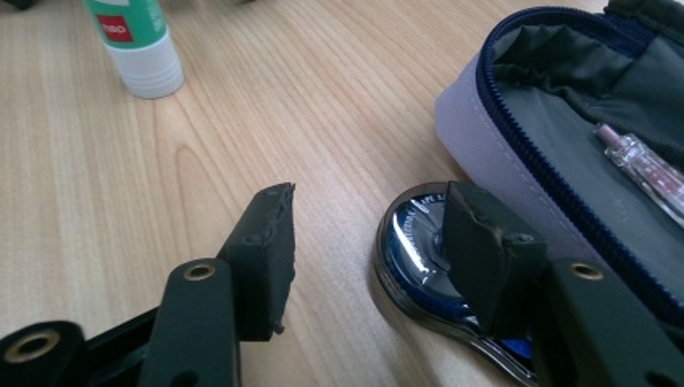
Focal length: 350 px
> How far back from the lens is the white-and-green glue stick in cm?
That's 14 cm.
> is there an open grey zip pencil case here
yes
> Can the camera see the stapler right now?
no
